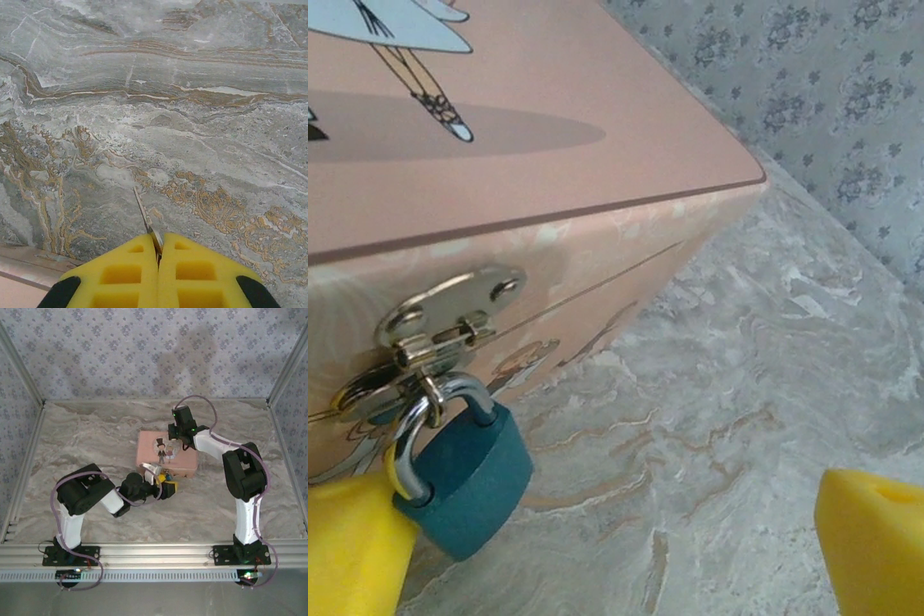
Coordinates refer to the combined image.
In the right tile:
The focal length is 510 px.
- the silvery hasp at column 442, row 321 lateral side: left
